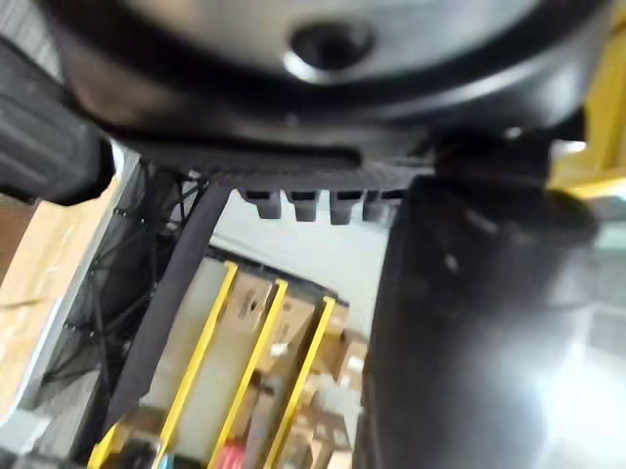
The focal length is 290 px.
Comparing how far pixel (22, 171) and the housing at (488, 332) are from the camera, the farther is pixel (22, 171).
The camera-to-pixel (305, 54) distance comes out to 0.04 m.
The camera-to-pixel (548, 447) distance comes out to 0.05 m.
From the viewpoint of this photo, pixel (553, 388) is 0.05 m away.
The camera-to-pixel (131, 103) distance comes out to 0.04 m.
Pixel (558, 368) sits 0.05 m from the camera.
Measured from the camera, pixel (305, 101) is 0.04 m away.
